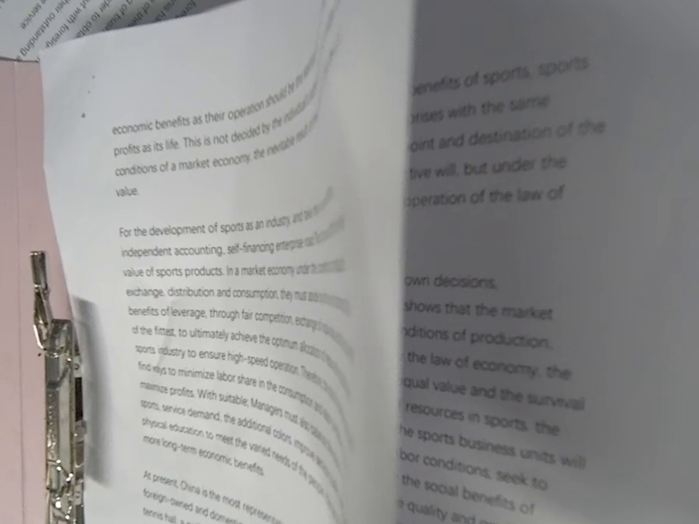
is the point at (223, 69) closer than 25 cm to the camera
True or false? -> True
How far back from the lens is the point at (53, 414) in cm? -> 20.2 cm
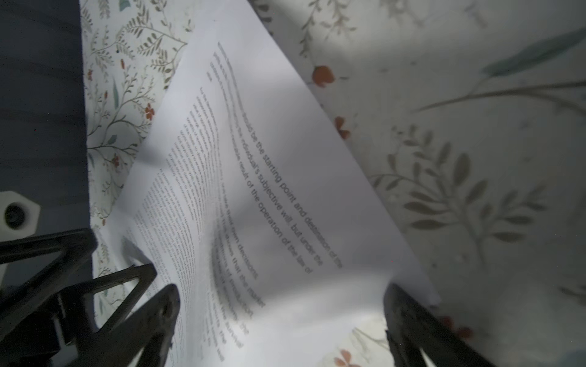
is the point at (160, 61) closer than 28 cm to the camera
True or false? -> True
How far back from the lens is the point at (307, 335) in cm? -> 12.0 cm
